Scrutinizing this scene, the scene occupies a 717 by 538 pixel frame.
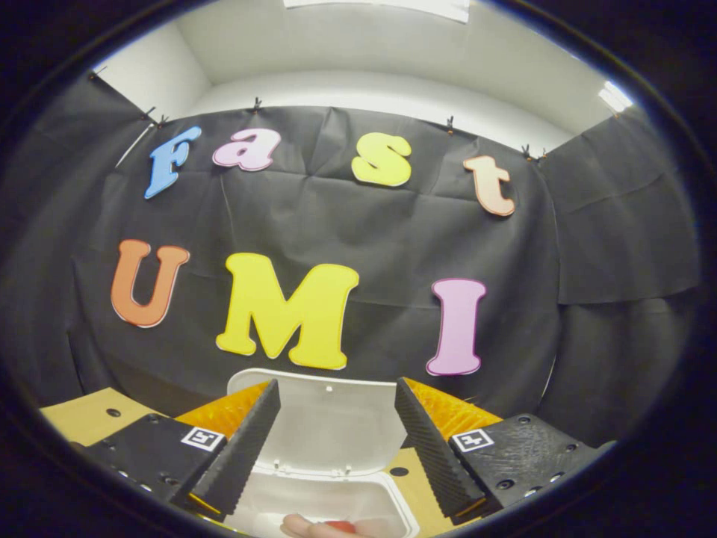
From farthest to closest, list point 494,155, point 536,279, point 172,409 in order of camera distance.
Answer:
point 494,155 > point 536,279 > point 172,409

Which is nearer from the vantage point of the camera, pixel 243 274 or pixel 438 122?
pixel 243 274

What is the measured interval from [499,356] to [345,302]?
52.4 centimetres

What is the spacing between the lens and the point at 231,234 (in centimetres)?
59.1

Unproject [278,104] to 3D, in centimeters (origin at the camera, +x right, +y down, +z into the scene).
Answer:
(-33.0, -83.0, 76.2)

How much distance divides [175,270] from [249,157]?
474 mm

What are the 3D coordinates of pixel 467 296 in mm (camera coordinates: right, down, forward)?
(307, 84, 616)

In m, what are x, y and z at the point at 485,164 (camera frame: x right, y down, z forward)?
(0.493, -0.458, 0.735)

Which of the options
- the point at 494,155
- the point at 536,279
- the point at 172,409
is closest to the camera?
the point at 172,409

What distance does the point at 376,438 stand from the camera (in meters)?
0.196

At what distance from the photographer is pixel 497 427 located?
62 millimetres

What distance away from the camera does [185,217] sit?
1.902 feet

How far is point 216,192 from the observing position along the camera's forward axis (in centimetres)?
60.5

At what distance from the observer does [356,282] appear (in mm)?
612

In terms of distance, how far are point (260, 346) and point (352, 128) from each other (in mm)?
879

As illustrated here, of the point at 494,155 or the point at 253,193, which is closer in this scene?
the point at 253,193

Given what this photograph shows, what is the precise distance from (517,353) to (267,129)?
1.241 meters

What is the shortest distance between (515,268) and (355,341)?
56.9 centimetres

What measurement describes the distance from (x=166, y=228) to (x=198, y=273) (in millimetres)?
228

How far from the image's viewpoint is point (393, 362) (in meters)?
0.575

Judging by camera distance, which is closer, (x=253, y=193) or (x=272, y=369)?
(x=272, y=369)

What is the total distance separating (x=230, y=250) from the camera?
584 millimetres

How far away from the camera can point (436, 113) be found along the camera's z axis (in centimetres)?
83.7
